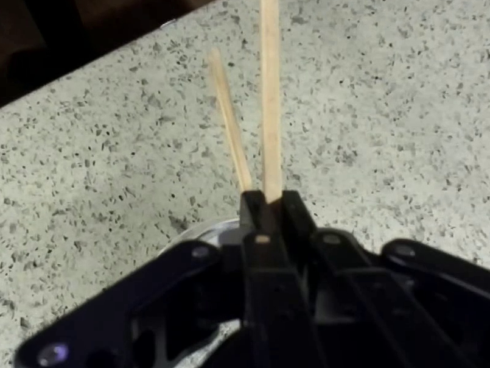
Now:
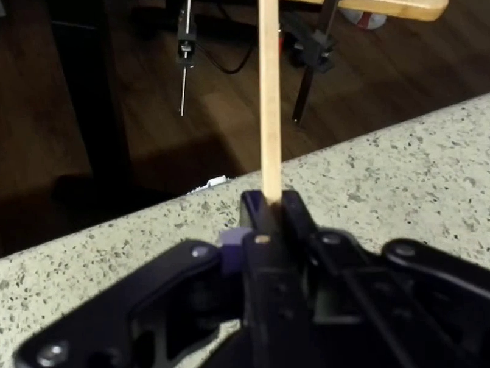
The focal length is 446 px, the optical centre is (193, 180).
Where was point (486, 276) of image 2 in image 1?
on the gripper
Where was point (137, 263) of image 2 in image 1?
[100, 109]
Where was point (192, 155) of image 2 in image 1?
[148, 12]
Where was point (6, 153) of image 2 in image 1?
out of view
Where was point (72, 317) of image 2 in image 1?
on the gripper
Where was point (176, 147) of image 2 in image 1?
[130, 5]
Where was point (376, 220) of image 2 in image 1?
[318, 39]
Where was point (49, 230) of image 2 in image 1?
hidden
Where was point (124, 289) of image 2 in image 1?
on the gripper
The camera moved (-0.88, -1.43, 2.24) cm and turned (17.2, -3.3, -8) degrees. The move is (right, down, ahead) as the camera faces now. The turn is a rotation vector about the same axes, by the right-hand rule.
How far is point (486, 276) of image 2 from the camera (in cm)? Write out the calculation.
In image 1: it moves with the camera, so can't triangulate
Depth by eye ≈ 10.9 cm
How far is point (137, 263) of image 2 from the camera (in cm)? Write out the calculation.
In image 1: (100, 109)
Lens distortion: small
Corrected for the turn = (100, 109) rotated by (-17.2, 3.3, 8) degrees = (128, 233)
Disparity in y = 233 - 263 = -30 px
Pixels from centre = 233 - 180 = 53 px
Depth = (focal length × move down - pixels from centre × move ahead) / disparity = (446 × (-1.43) - 53 × 2.24) / (-30) = (-637.78 - 118.72) / (-30) = -756.5 / (-30) = 25.2 cm
